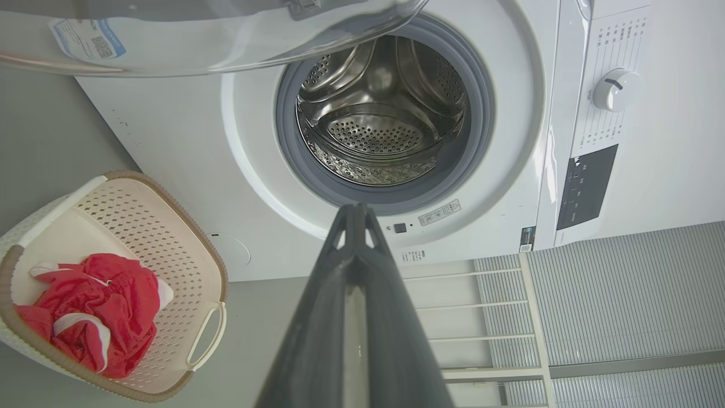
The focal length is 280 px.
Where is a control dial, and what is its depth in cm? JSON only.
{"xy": [620, 84], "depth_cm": 36.5}
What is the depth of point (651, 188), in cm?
48.8
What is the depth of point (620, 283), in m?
1.46
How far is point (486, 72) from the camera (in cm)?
39.1
